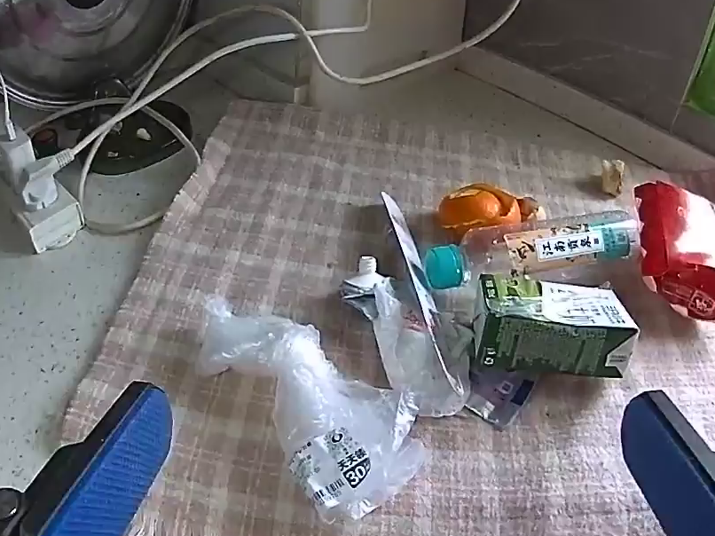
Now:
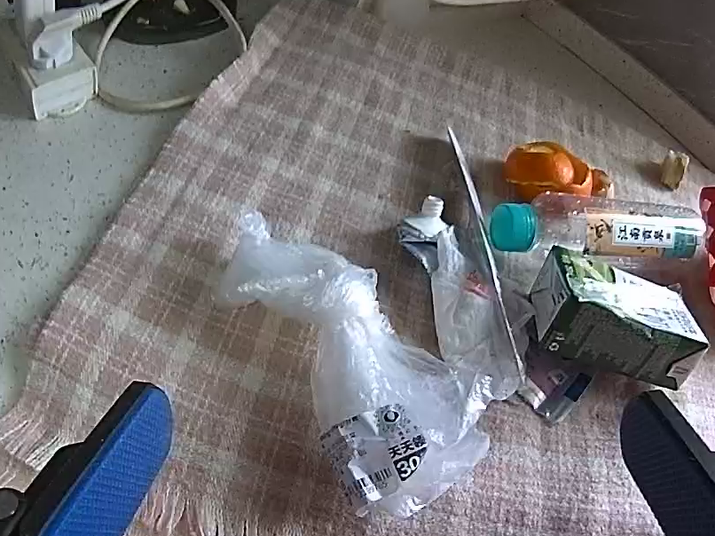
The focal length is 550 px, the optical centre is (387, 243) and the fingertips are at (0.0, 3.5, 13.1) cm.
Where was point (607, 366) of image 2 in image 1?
[545, 369]
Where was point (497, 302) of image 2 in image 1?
[430, 333]
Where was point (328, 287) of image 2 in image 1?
[277, 345]
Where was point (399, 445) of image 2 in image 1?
[345, 459]
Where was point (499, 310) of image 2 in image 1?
[431, 339]
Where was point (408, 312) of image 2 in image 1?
[361, 356]
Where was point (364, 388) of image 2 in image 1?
[314, 419]
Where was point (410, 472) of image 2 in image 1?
[358, 480]
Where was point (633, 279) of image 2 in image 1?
[562, 287]
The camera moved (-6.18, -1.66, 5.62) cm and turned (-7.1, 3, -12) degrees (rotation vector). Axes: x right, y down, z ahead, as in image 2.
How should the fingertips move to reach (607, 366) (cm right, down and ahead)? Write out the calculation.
In image 1: (545, 369)
Lens distortion: too large to triangulate
Depth by eye ≈ 30.9 cm
Right of the camera ≈ 13.4 cm
Down from the camera ≈ 7.5 cm
From the fingertips = (right, down, depth) − fingertips = (13.4, 7.5, 30.9) − (0.0, 3.5, 13.1) = (13.4, 4.0, 17.8) cm
Would the fingertips close on that exact spot? no
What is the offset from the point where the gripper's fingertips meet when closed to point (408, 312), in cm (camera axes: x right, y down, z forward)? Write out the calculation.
In image 1: (361, 356)
Lens distortion: small
With the camera's turn undone = (361, 356) rotated by (7.1, -3, 12) degrees = (317, 277)
Disparity in x = 317 − 408 = -91 px
Pixels from centre = 317 − 387 = -70 px
Depth = (focal length × move right − pixels from centre × move ahead) ÷ disparity = (550 × (-6.18) − (-70) × 5.62) ÷ (-91) = (-3399 − (-393.4)) ÷ (-91) = -3005.6 ÷ (-91) = 33.0 cm
Right of the camera = (x − centre x) × depth ÷ focal length = (408 − 387) × 33.0 ÷ 550 = 1.3 cm
Down from the camera = (y − centre y) × depth ÷ focal length = (312 − 243) × 33.0 ÷ 550 = 4.1 cm
From the fingertips = (right, down, depth) − fingertips = (1.3, 4.1, 33.0) − (0.0, 3.5, 13.1) = (1.3, 0.6, 19.9) cm
Would the fingertips close on that exact spot? no
